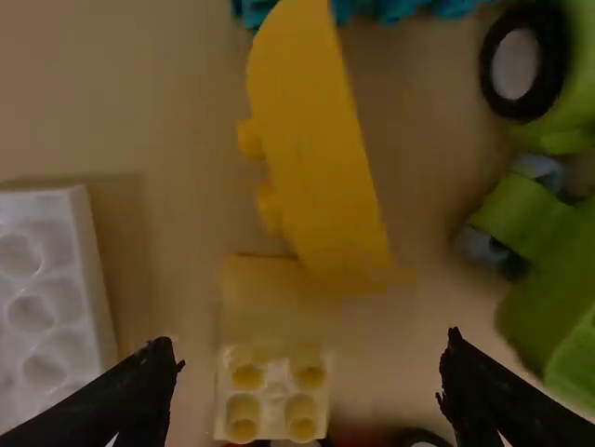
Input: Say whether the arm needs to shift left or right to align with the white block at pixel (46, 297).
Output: left
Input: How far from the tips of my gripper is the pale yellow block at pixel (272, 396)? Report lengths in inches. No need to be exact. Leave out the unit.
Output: 1
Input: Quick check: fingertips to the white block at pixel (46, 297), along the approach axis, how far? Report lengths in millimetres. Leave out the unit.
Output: 11
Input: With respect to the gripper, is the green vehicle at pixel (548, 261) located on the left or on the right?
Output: right
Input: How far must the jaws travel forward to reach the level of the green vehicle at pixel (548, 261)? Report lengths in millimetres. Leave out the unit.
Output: 13
